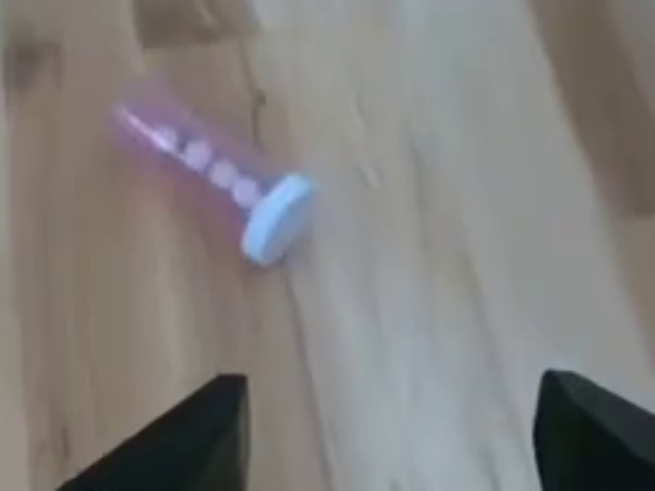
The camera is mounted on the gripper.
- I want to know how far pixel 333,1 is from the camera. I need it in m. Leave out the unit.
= 0.279
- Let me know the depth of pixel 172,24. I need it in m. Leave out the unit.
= 0.271
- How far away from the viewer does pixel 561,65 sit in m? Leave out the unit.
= 0.275
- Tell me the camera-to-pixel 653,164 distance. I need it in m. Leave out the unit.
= 0.263
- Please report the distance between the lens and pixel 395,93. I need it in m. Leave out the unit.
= 0.267
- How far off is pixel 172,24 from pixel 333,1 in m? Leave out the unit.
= 0.054
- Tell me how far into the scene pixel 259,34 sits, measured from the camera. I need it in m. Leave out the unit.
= 0.272
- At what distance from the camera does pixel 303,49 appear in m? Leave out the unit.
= 0.271
